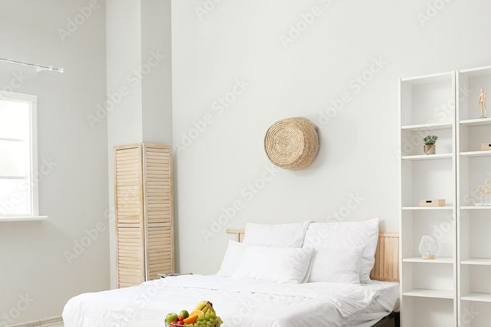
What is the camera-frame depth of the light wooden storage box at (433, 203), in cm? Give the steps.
Edges: (419, 202), (445, 202)
Real size across the view ≈ 19.7 cm
Size in the image = 445 - 419 = 26 px
Focal length ≈ 550 px
Distance from the camera = focal length × real size / size in the image = 550 × 19.7 / 26 = 416.7 cm
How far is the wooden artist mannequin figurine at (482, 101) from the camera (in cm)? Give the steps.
Edges: (481, 88), (483, 118)
Real size across the view ≈ 22.0 cm
Size in the image = √((483 - 481)² + (118 - 88)²) = 30 px
Distance from the camera = focal length × real size / size in the image = 550 × 22.0 / 30 = 403.3 cm
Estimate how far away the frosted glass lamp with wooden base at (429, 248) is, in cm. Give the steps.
Edges: (428, 235), (428, 259)
Real size across the view ≈ 18.1 cm
Size in the image = 259 - 235 = 24 px
Distance from the camera = focal length × real size / size in the image = 550 × 18.1 / 24 = 414.8 cm
